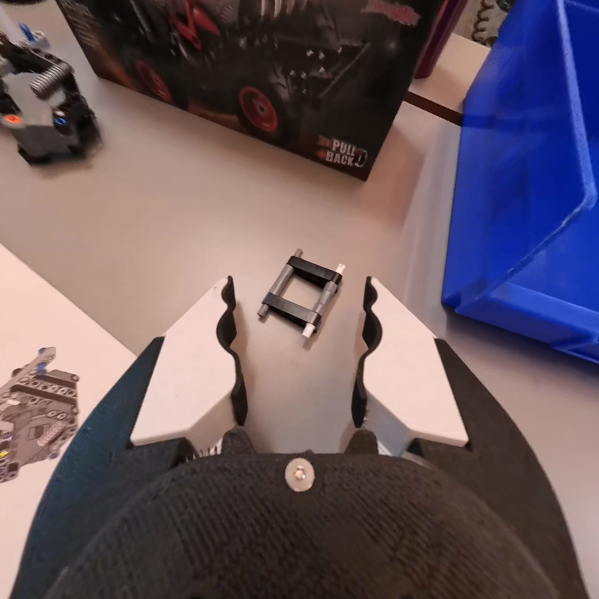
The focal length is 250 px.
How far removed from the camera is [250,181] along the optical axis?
205 millimetres

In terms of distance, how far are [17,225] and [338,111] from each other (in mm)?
231

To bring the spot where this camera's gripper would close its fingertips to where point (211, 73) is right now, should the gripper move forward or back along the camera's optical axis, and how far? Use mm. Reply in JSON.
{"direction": "forward", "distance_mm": 33}

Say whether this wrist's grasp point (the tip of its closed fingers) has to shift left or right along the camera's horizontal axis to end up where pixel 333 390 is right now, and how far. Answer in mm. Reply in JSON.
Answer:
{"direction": "right", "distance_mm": 21}

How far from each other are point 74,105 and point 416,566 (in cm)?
28.3

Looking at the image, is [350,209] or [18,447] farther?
[350,209]

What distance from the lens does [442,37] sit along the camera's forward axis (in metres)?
0.25

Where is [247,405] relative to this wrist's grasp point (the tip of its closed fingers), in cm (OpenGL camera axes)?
(-3.0, -7.5, 0.8)

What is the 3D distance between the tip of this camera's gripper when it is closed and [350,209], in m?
0.09

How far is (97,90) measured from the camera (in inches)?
8.71

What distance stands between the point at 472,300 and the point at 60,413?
0.23 metres

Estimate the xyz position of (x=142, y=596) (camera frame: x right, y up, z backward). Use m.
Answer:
(-0.023, -0.043, -0.036)

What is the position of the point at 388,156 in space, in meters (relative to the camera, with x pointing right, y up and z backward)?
(0.082, 0.132, -0.233)

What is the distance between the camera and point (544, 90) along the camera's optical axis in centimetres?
13.3

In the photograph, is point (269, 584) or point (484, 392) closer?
point (269, 584)

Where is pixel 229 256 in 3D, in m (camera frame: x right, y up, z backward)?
(-0.050, 0.030, -0.178)

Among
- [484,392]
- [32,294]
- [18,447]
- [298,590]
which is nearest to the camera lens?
[298,590]

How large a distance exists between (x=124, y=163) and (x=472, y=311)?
268 millimetres

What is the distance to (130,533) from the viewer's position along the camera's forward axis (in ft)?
0.14

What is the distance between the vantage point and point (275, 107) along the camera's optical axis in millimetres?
190

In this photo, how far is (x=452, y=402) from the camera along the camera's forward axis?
67 millimetres

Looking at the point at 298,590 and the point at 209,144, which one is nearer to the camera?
the point at 298,590

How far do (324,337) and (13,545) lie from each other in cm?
17.6

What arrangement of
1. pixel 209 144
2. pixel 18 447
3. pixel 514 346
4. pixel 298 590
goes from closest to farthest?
pixel 298 590
pixel 18 447
pixel 514 346
pixel 209 144

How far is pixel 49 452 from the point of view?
0.13 meters

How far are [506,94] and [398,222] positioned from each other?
11.1cm

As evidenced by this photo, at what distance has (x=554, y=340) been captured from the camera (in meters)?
0.15
